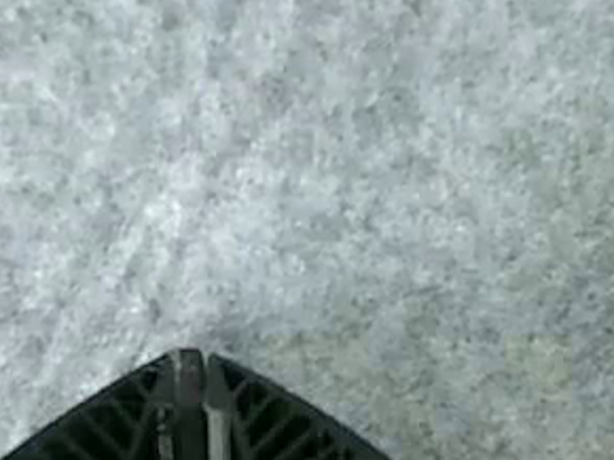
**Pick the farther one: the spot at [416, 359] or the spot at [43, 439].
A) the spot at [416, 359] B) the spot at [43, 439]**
A) the spot at [416, 359]

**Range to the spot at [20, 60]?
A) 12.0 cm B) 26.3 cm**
A) 12.0 cm

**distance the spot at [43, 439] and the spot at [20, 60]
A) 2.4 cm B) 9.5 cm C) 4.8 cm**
C) 4.8 cm

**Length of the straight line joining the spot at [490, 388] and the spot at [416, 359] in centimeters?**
1.0 cm

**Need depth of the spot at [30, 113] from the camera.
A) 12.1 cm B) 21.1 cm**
A) 12.1 cm

